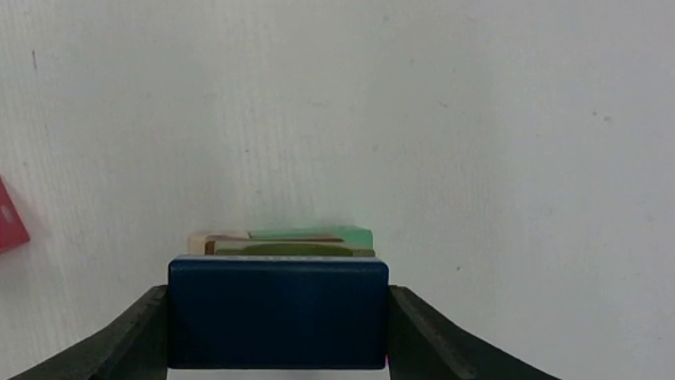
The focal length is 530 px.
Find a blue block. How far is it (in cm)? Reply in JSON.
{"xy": [241, 311], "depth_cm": 13.7}
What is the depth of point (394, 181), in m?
0.28
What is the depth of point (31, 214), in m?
0.26
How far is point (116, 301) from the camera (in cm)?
27.0
